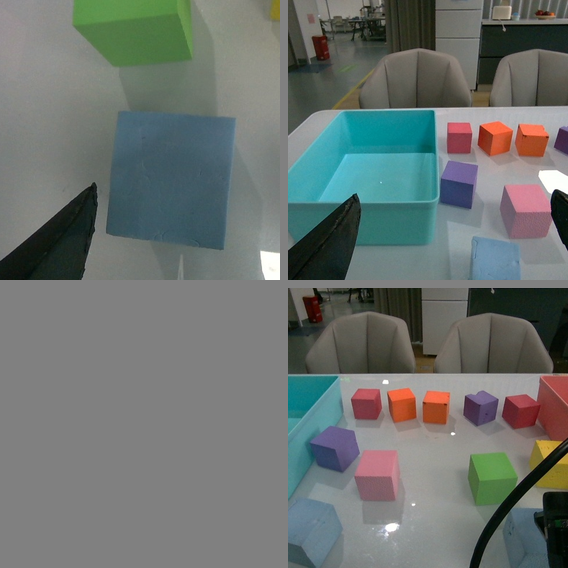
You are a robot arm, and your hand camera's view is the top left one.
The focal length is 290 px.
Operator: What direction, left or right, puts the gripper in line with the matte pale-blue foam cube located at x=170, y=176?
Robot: Left.
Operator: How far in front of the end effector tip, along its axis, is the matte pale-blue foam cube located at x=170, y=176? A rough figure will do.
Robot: 3cm.
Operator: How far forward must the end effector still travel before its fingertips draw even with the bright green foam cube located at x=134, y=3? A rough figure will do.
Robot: 9cm.
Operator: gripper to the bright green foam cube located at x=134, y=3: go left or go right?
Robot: Left.
